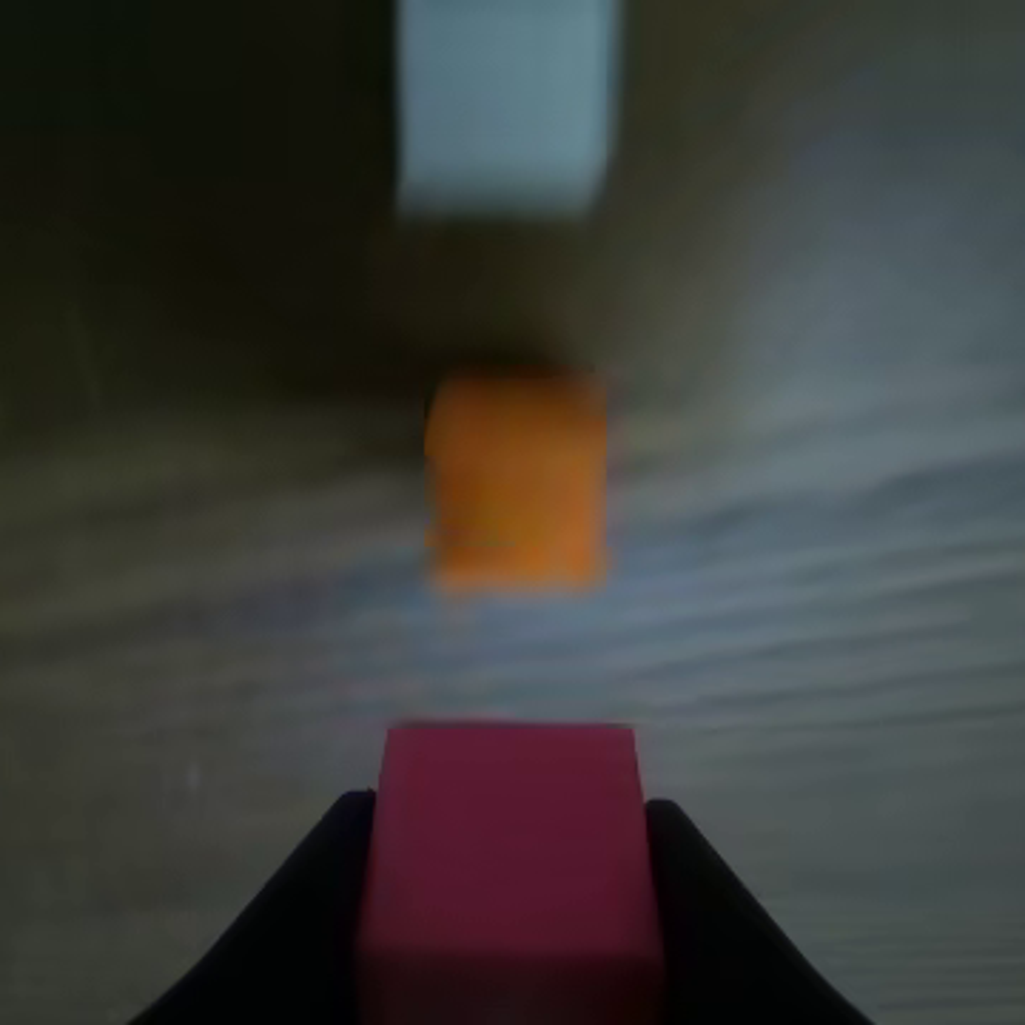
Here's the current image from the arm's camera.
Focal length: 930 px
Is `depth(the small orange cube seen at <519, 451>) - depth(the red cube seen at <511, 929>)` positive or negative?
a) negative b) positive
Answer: b)
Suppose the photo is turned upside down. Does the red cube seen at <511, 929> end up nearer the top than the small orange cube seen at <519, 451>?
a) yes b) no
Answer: a)
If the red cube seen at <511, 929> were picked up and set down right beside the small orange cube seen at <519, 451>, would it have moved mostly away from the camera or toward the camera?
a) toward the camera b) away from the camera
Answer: b)
